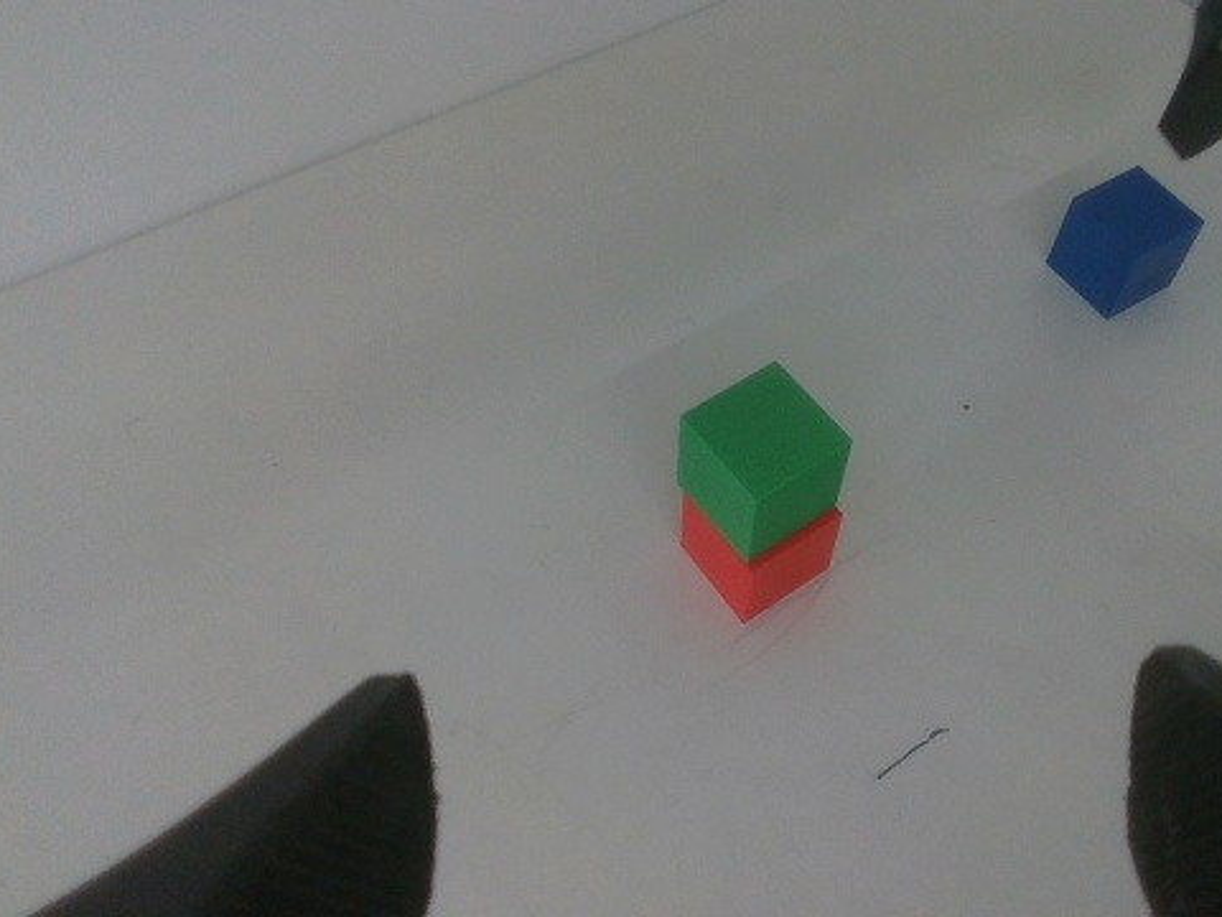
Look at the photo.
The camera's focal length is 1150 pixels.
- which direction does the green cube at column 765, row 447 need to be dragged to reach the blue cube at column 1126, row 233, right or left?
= right
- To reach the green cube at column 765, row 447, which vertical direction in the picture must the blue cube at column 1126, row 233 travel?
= down
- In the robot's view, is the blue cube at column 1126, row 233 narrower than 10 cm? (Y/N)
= Y.
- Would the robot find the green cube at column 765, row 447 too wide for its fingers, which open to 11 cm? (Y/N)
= N.
